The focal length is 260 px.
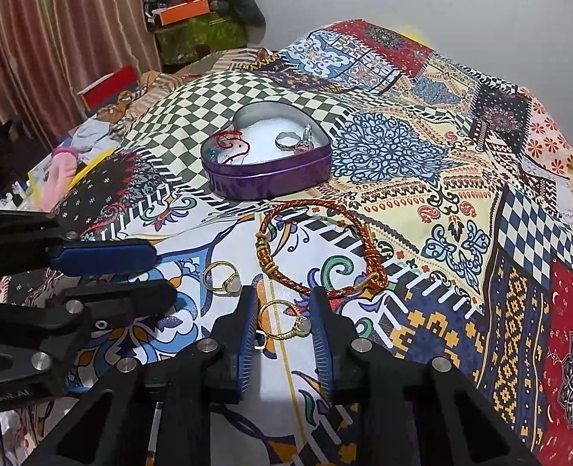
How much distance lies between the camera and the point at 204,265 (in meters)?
0.134

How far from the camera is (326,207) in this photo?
0.516 feet

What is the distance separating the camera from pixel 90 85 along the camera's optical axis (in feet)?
2.642

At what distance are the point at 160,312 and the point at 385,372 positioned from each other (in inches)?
4.02

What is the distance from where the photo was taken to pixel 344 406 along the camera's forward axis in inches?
3.56

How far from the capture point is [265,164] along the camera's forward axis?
0.177m

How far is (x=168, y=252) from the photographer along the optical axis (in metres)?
0.141

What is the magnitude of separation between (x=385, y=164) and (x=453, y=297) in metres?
0.132

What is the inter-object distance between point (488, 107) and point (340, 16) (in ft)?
3.527

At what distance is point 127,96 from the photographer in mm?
734

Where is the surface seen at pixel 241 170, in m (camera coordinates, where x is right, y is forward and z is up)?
(-0.031, 0.179, 0.043)

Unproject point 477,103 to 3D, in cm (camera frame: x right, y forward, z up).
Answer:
(43.5, 43.0, 29.0)

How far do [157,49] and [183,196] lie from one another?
71.11 inches

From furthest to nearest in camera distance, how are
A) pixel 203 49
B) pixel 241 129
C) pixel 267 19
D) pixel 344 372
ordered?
pixel 267 19 > pixel 203 49 > pixel 241 129 > pixel 344 372

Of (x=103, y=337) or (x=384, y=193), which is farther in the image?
(x=384, y=193)

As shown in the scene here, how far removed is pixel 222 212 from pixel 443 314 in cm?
15.9

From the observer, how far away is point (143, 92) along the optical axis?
770 mm

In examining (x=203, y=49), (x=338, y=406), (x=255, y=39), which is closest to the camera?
(x=338, y=406)

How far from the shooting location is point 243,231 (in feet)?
0.488

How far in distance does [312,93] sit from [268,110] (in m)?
0.077

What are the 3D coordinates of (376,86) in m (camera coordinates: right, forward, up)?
(0.170, 0.420, 0.271)

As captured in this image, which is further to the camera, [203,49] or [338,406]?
[203,49]

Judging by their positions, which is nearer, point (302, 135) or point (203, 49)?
point (302, 135)
